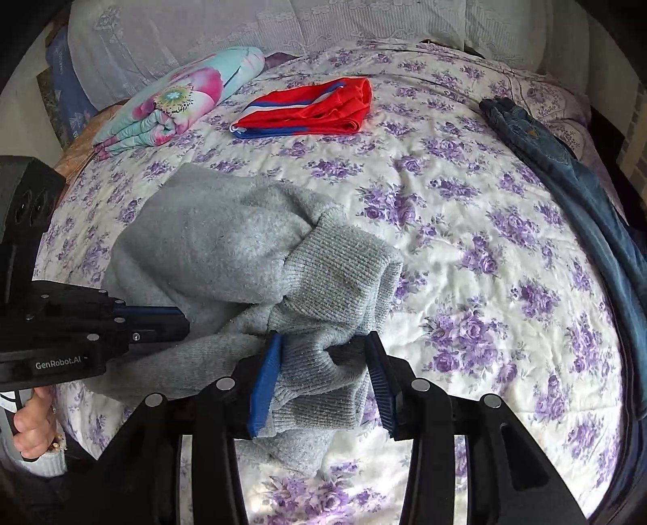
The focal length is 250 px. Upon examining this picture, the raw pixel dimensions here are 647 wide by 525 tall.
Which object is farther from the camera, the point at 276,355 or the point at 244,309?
the point at 244,309

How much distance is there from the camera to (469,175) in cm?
27.5

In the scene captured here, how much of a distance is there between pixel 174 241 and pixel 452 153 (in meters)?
0.365

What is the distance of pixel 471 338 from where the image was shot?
0.172 m

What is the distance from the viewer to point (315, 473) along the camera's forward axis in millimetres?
125

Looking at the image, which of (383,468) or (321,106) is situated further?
(321,106)

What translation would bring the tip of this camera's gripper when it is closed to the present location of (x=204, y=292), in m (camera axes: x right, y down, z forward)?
(-0.072, -0.026, 0.005)

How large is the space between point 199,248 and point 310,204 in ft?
0.225

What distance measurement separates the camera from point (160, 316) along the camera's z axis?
12.7cm

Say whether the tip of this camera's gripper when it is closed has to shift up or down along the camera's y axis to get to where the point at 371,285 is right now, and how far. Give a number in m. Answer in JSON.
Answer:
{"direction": "up", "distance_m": 0.032}

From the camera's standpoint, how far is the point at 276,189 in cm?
14.8

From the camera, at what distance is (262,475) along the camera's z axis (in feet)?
0.408

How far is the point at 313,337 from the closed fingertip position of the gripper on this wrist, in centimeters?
2.1

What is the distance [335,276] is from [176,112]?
0.505 metres

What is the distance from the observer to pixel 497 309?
18.1cm

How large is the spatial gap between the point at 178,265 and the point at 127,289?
0.068 meters

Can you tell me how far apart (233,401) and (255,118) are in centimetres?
41.0

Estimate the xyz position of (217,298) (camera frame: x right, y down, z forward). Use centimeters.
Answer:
(-6.2, 1.3, 13.4)

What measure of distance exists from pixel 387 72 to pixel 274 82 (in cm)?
29.3

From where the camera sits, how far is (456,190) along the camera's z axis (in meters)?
0.260

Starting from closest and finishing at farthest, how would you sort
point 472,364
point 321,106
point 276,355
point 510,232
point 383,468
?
point 276,355 < point 383,468 < point 472,364 < point 510,232 < point 321,106

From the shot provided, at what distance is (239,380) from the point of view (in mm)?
79

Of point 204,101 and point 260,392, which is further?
point 204,101

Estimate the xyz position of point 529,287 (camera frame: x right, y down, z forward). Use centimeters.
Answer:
(20.3, 1.2, 18.5)

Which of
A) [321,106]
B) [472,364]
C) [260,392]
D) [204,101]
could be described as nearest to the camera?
[260,392]

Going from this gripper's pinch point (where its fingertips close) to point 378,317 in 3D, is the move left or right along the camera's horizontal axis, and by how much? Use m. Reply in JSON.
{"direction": "right", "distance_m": 0.028}

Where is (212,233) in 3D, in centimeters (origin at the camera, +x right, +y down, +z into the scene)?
(-6.4, -2.4, 13.0)
